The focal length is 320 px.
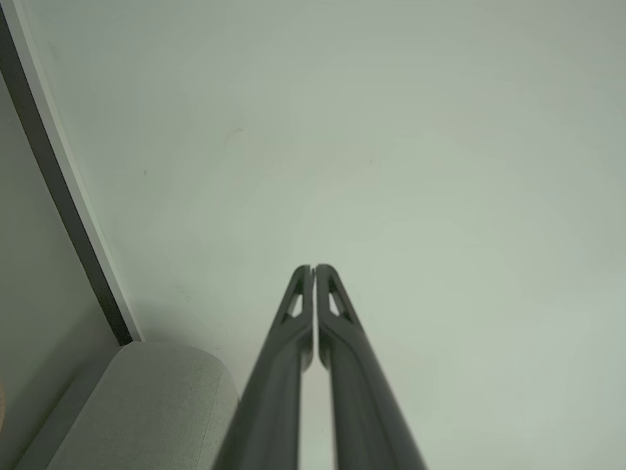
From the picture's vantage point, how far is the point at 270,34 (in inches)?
19.42

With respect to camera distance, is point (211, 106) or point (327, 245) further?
point (327, 245)

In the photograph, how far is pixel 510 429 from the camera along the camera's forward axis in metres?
1.028

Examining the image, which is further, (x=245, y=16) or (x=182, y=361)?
(x=182, y=361)

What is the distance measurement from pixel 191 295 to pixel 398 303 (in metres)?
0.496

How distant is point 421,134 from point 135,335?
817mm

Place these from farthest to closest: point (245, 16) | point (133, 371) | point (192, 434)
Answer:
1. point (133, 371)
2. point (192, 434)
3. point (245, 16)

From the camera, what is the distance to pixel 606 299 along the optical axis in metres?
0.745

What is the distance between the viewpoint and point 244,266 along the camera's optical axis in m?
0.709

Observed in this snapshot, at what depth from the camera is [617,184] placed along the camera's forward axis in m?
0.606

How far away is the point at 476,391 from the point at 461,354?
0.626 feet

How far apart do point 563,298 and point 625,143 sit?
0.359m

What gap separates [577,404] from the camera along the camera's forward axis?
96.0 centimetres

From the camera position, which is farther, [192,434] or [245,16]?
[192,434]

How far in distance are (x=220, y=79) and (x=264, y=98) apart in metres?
0.075

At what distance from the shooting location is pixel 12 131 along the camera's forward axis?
523 millimetres

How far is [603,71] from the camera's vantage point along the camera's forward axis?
514 mm

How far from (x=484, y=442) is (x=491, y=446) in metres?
0.041

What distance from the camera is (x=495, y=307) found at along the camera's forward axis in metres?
0.763

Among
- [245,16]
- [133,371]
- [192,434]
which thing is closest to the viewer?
[245,16]

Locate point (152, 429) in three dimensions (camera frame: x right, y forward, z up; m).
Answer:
(-0.271, 0.510, -0.328)

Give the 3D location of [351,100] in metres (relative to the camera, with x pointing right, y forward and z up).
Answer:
(0.063, 0.542, 0.225)

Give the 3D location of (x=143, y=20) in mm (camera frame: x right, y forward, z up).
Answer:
(-257, 479, 326)
